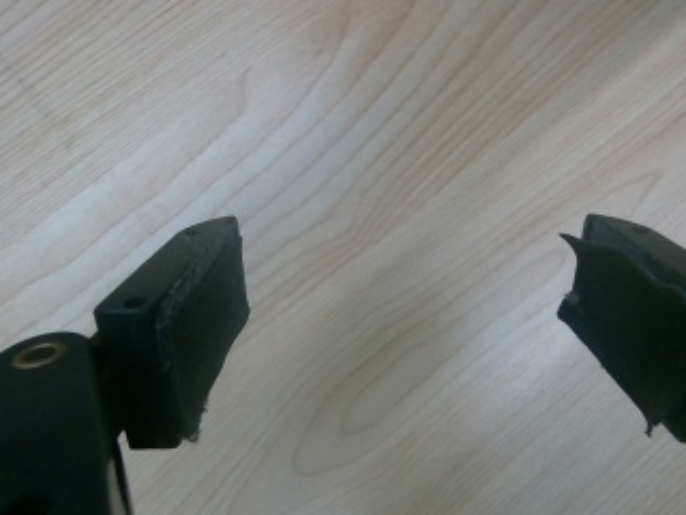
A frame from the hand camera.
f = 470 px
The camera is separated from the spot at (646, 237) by 88 millimetres.
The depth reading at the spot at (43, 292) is 178 millimetres.
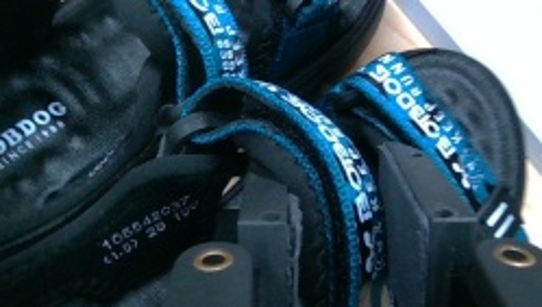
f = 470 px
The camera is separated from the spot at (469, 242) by 71 millimetres.
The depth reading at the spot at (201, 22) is 107 millimetres.
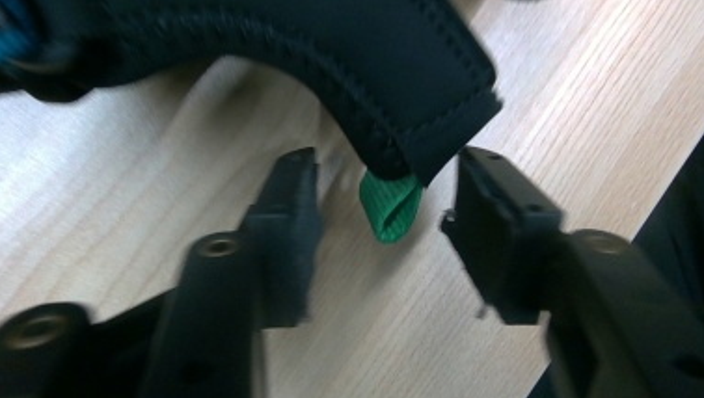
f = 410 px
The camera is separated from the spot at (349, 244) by 119 millimetres.
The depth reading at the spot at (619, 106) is 128 millimetres.
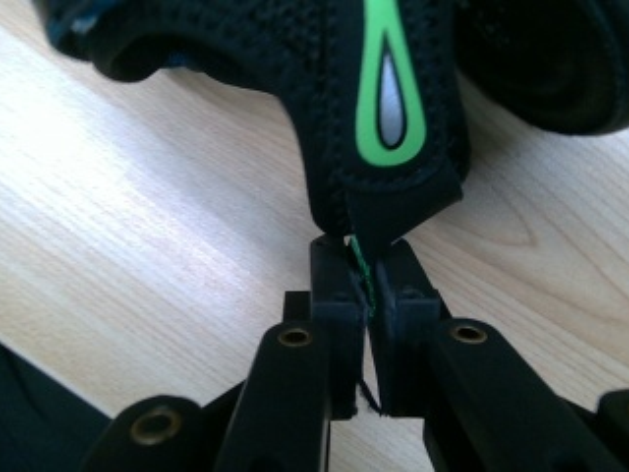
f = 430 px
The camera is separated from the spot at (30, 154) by 127 millimetres.
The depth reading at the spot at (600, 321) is 124 millimetres.
